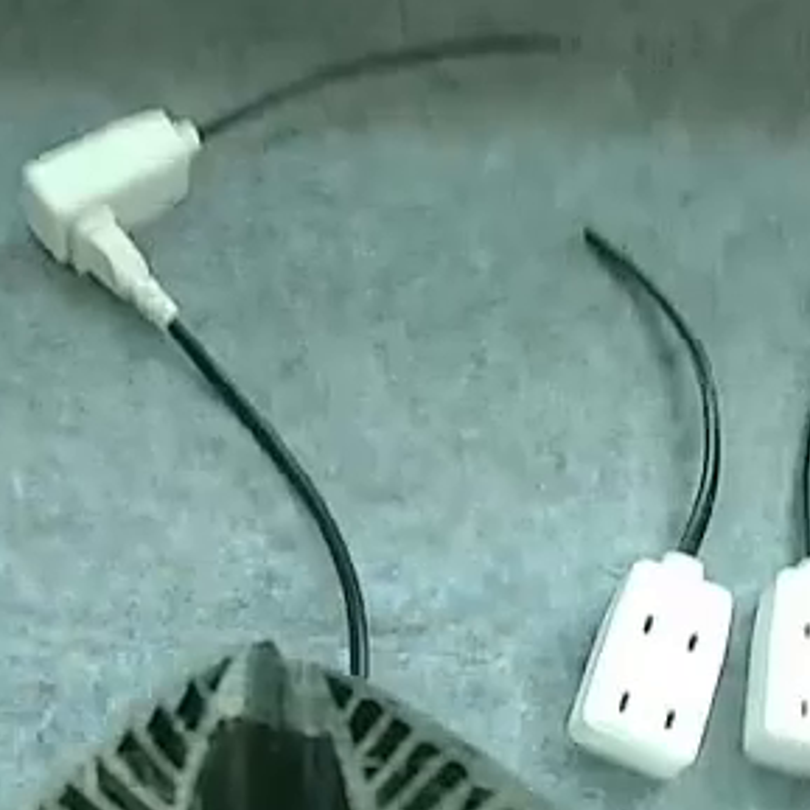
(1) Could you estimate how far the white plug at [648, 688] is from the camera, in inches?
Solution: 12.4 inches or so.
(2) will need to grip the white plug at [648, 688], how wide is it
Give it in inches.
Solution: My estimate is 1.3 inches.
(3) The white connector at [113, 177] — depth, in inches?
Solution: 14.6 inches or so.
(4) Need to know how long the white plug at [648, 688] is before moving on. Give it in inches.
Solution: Around 2.3 inches, longest side.
